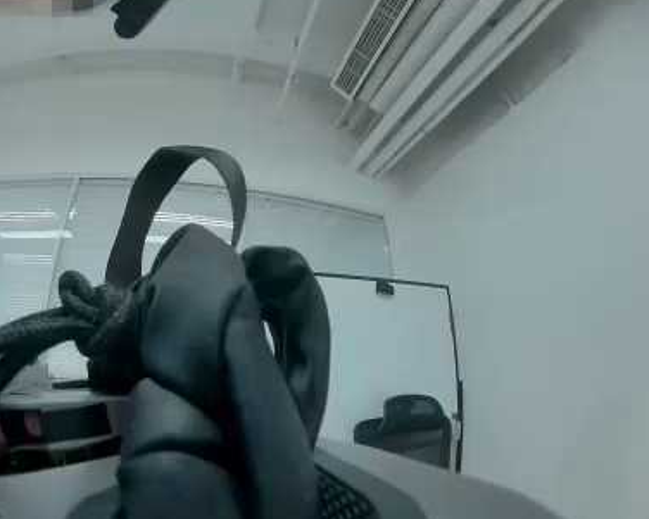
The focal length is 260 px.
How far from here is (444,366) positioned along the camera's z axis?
148.8 cm

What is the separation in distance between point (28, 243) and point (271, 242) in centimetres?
156.9

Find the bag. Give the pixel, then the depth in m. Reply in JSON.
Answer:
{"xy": [204, 402], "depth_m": 0.059}

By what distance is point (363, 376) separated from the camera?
1238 millimetres

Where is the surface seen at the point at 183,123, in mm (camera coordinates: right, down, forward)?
(-970, -1065, 1691)

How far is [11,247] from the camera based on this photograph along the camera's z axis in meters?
0.867

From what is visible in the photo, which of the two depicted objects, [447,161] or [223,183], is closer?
[223,183]

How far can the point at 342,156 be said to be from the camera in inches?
88.32

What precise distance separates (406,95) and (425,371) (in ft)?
5.428

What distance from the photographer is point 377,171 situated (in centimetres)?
224.2

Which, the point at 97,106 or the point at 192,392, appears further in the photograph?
the point at 97,106

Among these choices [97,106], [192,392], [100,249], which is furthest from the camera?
[97,106]

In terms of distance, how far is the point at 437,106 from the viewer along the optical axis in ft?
5.454

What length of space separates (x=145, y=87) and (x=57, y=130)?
0.789 m

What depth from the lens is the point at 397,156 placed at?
82.13 inches

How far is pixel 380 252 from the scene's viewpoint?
6.772 feet

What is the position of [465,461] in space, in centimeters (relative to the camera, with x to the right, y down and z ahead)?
(99.1, 120.6, 136.0)

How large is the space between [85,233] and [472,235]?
2.456 metres
